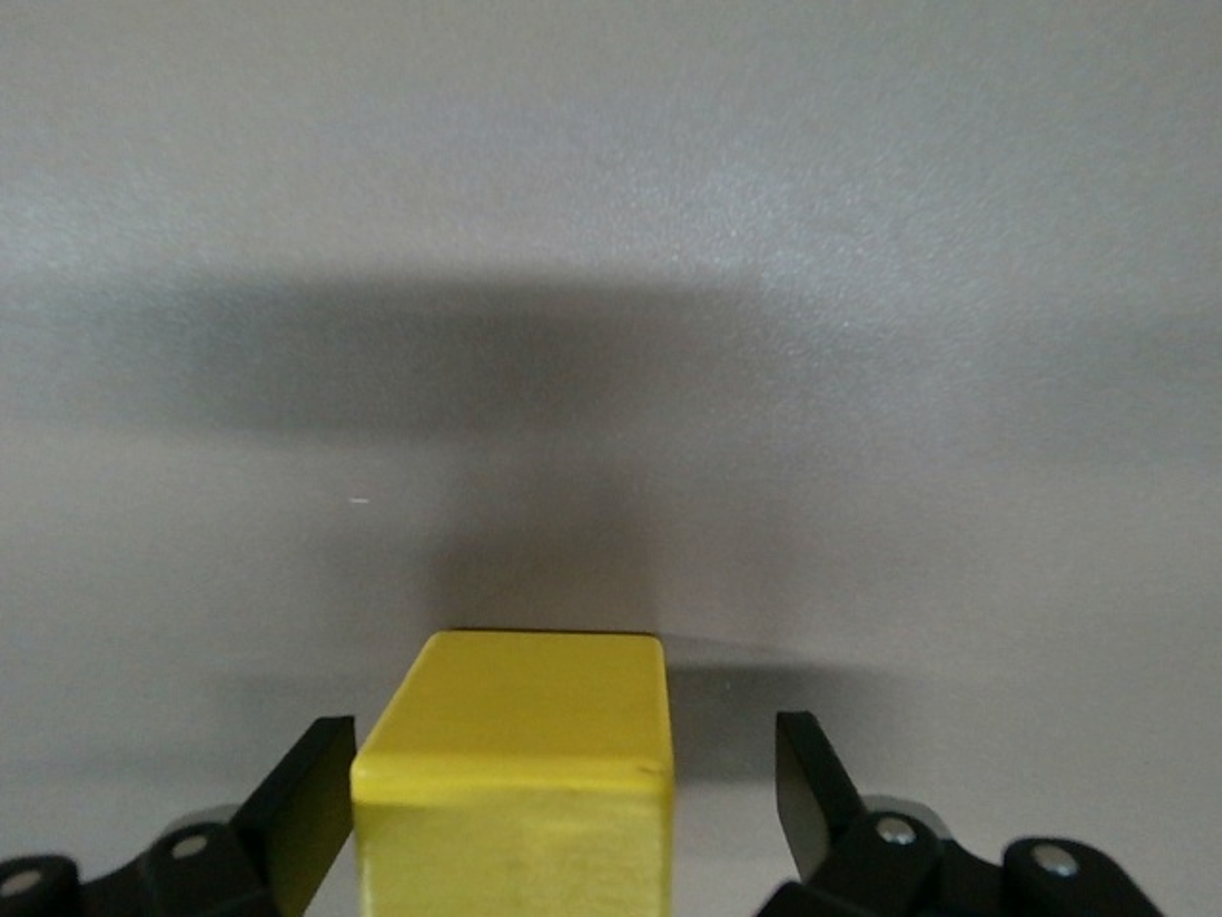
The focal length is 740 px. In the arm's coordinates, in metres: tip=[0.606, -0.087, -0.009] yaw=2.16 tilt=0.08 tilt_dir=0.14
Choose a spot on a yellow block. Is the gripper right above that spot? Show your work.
Yellow block: pixel (516, 768)
Going straight down, the gripper lands at: (567, 730)
Gap right in the picture ≈ -0.002 m
Gap up in the picture ≈ 0.023 m (measured in the arm's xy plane; from this camera angle, the point appears below the landing spot)
Picture right, in the arm's axes = (cos(yaw), sin(yaw)) = (cos(2.16), sin(2.16)) = (-0.556, 0.831)
Picture up, in the arm's axes = (-sin(yaw), cos(yaw)) = (-0.831, -0.556)
Move = gap right · picture right + gap up · picture up = -0.002 · (-0.556, 0.831) + 0.023 · (-0.831, -0.556) = (-0.018, -0.014) m
New position = tip + move = (0.606, -0.087) + (-0.018, -0.014) = (0.588, -0.101) m
Length of the move = √((-0.018)² + (-0.014)²) = 0.023 m
Lined up (within 0.02 m)? 0.023 ≥ 0.02, so no
